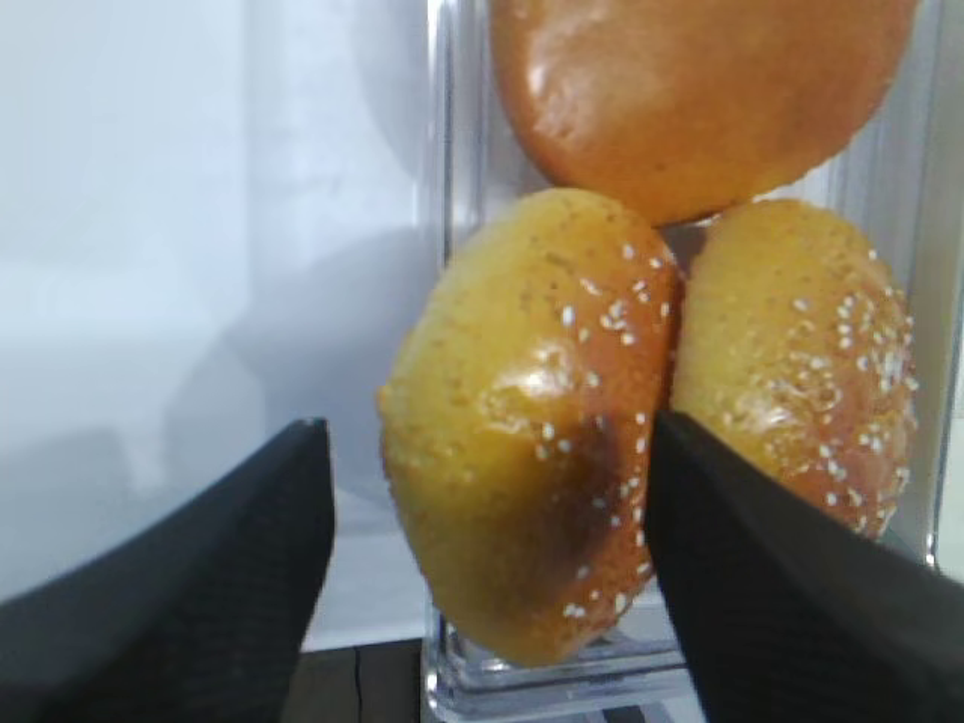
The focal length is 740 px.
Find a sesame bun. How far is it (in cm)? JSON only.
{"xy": [527, 424], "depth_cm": 11.8}
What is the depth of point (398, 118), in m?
0.175
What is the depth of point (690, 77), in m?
0.156
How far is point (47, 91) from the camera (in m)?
0.162
